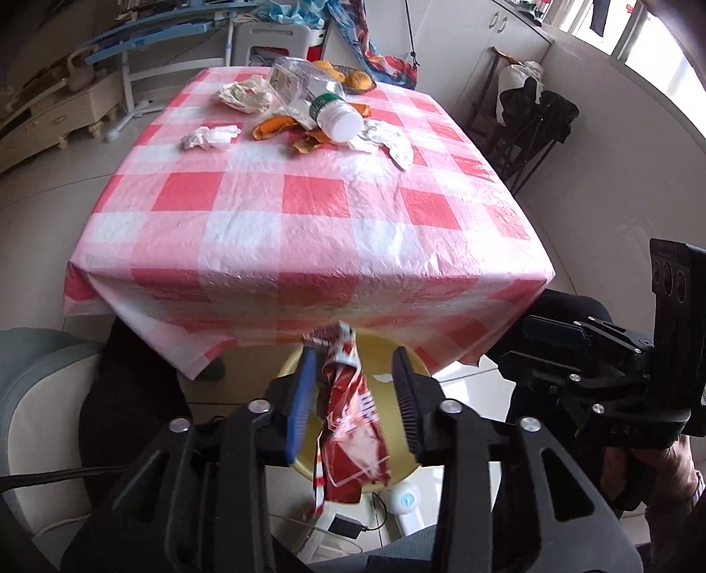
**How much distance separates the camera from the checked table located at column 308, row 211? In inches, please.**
about 8 in

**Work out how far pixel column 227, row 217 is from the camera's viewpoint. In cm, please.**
about 18 cm

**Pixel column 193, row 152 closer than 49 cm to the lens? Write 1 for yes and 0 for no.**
1

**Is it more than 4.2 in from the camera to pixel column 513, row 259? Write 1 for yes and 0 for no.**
1

